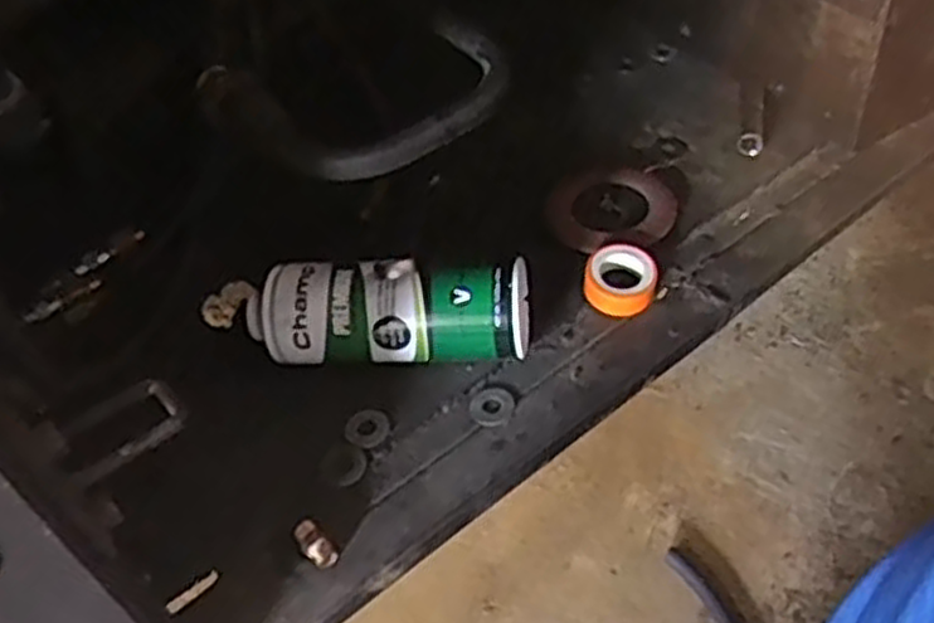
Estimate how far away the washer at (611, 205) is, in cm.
69.3
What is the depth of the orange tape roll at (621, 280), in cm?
64.0
